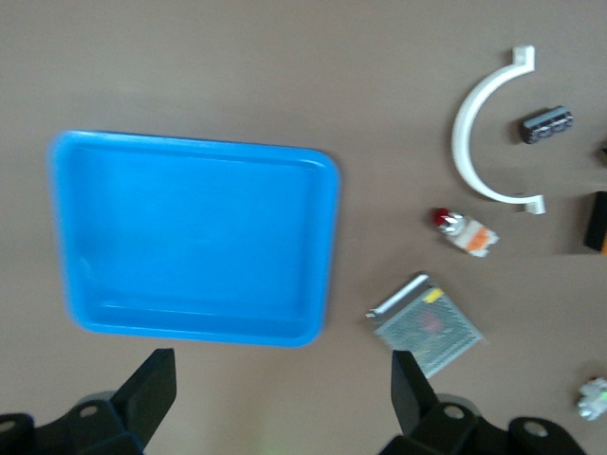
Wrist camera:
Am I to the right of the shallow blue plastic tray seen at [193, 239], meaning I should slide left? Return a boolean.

True

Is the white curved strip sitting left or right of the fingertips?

Right.

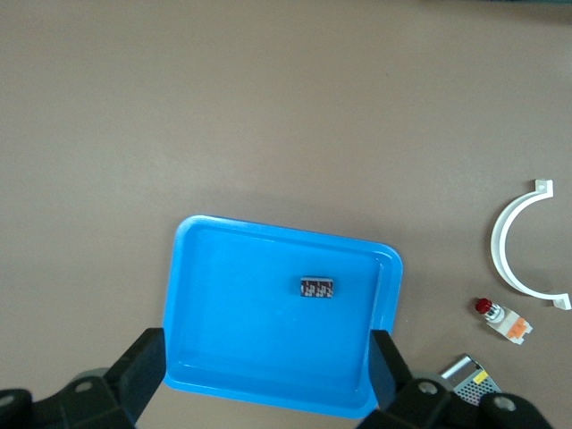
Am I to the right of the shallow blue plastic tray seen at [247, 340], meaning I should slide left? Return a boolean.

True

